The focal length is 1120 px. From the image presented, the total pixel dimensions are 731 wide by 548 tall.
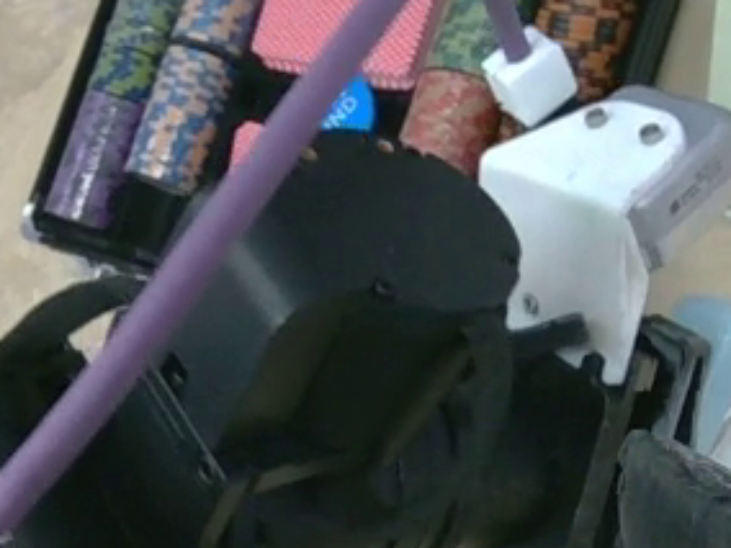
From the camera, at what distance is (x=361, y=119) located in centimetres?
52.0

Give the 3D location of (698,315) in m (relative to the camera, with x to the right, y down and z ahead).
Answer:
(0.119, 0.015, 0.410)

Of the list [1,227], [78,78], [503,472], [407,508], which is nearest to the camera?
[407,508]

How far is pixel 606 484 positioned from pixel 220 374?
0.137 metres

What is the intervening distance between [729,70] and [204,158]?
9.83 inches

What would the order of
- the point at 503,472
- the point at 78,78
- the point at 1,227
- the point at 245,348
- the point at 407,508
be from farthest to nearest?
the point at 1,227 → the point at 78,78 → the point at 503,472 → the point at 407,508 → the point at 245,348

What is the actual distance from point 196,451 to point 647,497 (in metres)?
0.107

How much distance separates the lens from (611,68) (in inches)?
18.27

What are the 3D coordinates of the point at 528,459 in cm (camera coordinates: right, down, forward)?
(4.3, 5.0, 30.2)

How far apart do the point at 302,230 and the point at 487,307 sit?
41 millimetres

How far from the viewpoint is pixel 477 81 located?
480 mm

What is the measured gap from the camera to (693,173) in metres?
0.292

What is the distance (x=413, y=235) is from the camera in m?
0.224

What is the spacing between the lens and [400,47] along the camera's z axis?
0.516 m

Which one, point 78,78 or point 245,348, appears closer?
point 245,348

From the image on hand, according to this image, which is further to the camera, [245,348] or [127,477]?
[127,477]

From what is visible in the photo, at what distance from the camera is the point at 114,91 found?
0.569m

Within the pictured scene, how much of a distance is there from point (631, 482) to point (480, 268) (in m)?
0.087

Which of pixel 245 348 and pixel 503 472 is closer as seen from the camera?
pixel 245 348

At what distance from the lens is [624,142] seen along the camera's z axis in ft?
0.968

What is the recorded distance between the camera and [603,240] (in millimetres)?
290

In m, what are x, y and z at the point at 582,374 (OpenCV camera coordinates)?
(0.058, 0.027, 0.302)

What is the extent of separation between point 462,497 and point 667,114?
0.112 m
